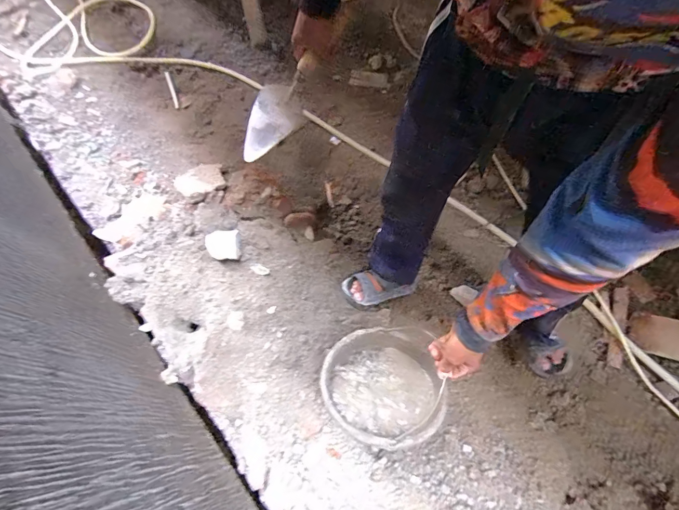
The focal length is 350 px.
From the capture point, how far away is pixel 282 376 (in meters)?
0.845

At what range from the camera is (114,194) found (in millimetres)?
1384

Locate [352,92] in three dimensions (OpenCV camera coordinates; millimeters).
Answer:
(54, -721, 1557)

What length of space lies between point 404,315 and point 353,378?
0.371 meters

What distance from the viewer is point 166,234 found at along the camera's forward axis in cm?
102.3

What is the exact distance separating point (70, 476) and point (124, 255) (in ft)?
2.508

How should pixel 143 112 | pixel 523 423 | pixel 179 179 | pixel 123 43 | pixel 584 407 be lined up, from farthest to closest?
pixel 123 43 → pixel 143 112 → pixel 179 179 → pixel 584 407 → pixel 523 423

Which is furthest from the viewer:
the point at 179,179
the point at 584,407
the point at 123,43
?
the point at 123,43

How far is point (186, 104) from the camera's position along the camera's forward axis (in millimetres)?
1727

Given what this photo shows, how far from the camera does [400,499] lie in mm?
742

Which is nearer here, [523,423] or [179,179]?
[523,423]

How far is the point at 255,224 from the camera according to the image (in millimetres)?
1081

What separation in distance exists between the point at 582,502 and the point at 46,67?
2944 mm

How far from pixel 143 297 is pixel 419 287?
0.850 m

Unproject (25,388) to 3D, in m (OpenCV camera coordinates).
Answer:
(-0.386, 0.163, 0.402)

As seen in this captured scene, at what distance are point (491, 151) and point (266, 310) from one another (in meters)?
1.028

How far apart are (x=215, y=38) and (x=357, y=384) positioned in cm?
197.9

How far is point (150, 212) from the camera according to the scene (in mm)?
1301

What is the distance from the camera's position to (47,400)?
1.386ft

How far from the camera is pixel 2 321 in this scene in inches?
17.57

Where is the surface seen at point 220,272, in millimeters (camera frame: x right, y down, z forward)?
(-309, 44, 878)

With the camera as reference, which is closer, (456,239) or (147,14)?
(456,239)

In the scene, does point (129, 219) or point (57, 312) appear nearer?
point (57, 312)
